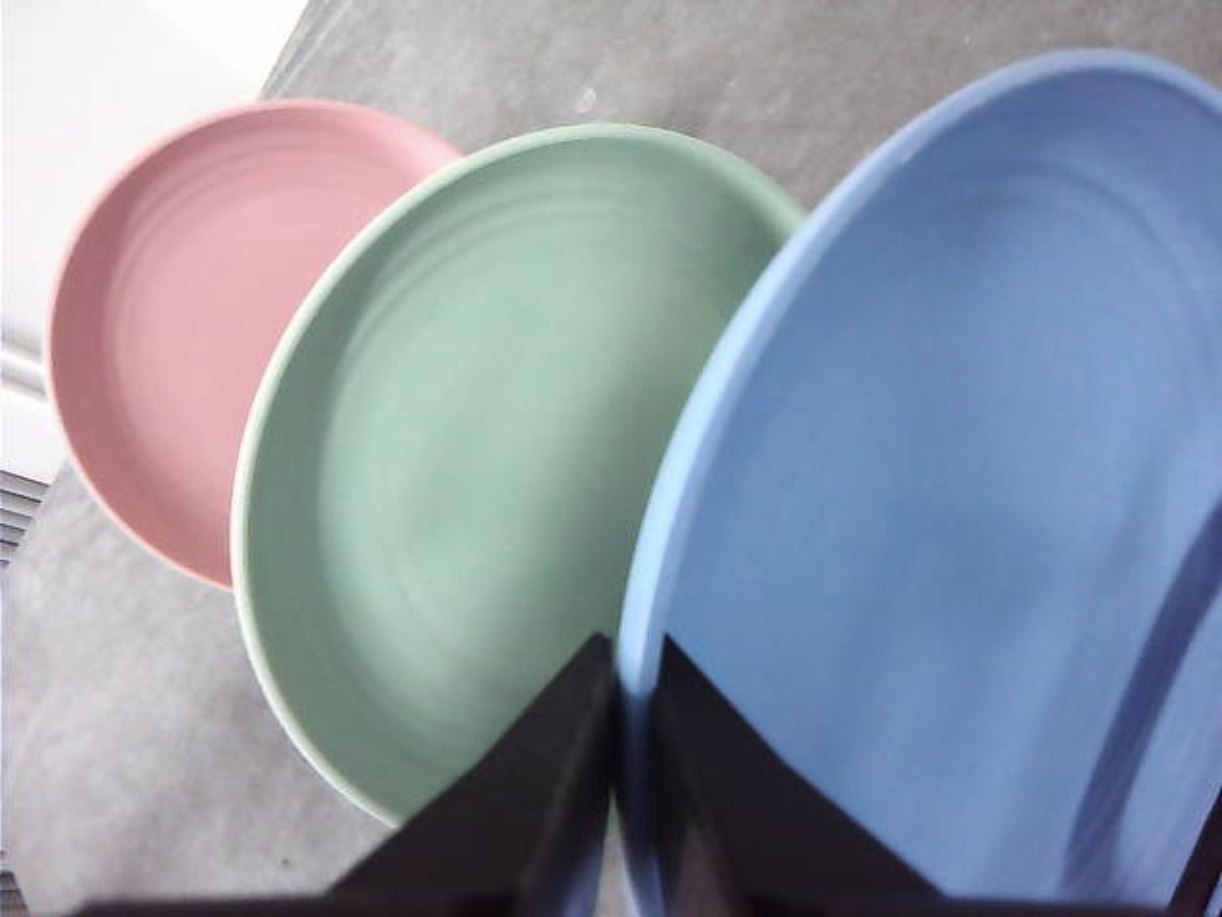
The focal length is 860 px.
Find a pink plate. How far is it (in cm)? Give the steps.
Position in the image: (193, 262)
Endpoints: (103, 502), (318, 102)
Size in pixels = √((318 - 103)² + (502 - 102)²) = 454 px
Real size ≈ 17.0 cm
Distance = focal length · real size / size in pixels = 860 · 17.0 / 454 = 32.2 cm
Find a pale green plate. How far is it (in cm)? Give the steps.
Position in the image: (478, 383)
Endpoints: (320, 769), (608, 127)
Size in pixels = √((608 - 320)² + (769 - 127)²) = 704 px
Real size ≈ 17.0 cm
Distance = focal length · real size / size in pixels = 860 · 17.0 / 704 = 20.8 cm
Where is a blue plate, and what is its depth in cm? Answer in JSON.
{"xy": [930, 543], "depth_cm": 16.6}
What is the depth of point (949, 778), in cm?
17.5
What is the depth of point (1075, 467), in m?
0.179
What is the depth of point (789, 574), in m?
0.147
